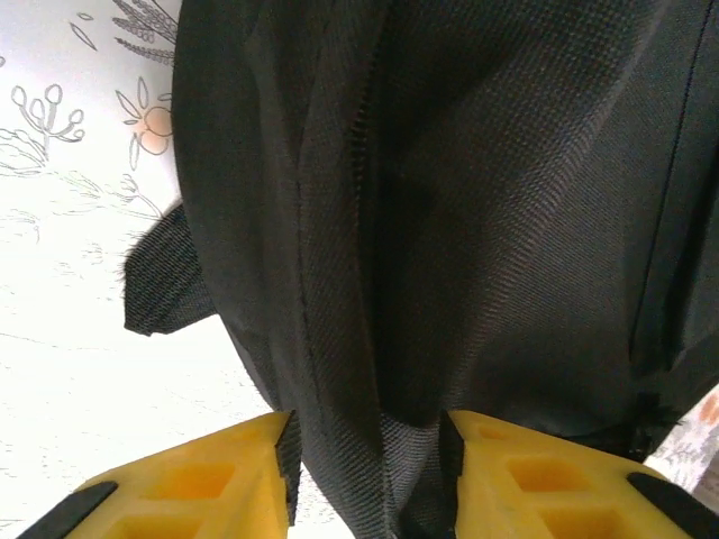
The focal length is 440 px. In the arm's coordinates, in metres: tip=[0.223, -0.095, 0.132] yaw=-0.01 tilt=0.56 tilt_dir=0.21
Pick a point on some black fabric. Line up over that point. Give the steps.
Black fabric: at (385, 160)
Spot straight below the gripper: (371, 430)
Error right in the picture ≈ 0.012 m
Error up in the picture ≈ 0.055 m
Picture right, in the arm's axes = (cos(yaw), sin(yaw)) = (cos(-0.01), sin(-0.01)) = (1.000, -0.010)
Picture up, in the arm's axes = (-sin(yaw), cos(yaw)) = (0.010, 1.000)
Move = error right × picture right + error up × picture up = 0.012 × (1.000, -0.010) + 0.055 × (0.010, 1.000) = (0.013, 0.055) m
Goal = tip + move = (0.223, -0.095) + (0.013, 0.055) = (0.236, -0.040) m
Length of the move = √(0.013² + 0.055²) = 0.057 m
Lined up before moving (within 0.02 m)? 0.057 ≥ 0.02, so no
